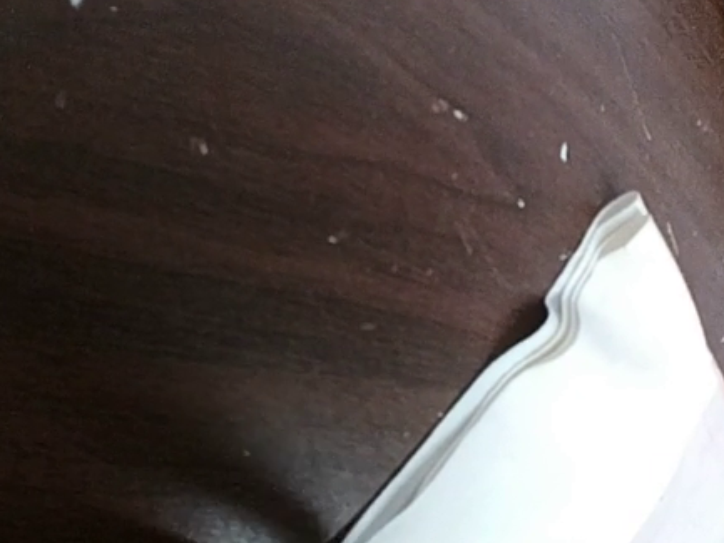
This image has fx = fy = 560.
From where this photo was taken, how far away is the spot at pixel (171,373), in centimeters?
about 8.0 cm
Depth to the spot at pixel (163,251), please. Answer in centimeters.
about 7.9 cm
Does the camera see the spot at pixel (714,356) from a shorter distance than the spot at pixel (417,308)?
no
